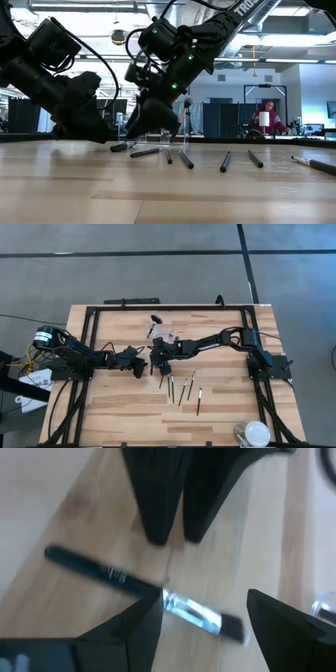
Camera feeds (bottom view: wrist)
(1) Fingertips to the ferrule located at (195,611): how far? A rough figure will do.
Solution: 3 centimetres
